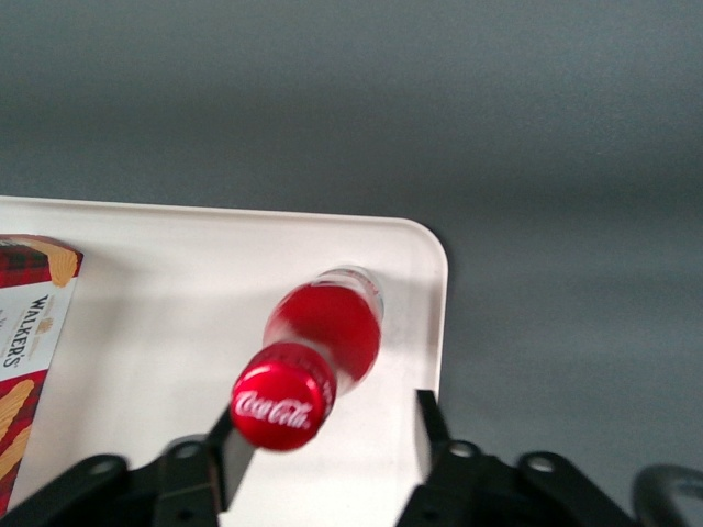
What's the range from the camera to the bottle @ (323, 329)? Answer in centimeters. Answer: 15.1 centimeters
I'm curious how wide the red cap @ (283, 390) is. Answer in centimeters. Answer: 2.5 centimeters
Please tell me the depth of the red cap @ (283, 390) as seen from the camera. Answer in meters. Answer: 0.111 meters
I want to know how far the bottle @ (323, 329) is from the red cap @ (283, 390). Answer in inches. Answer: 1.7 inches
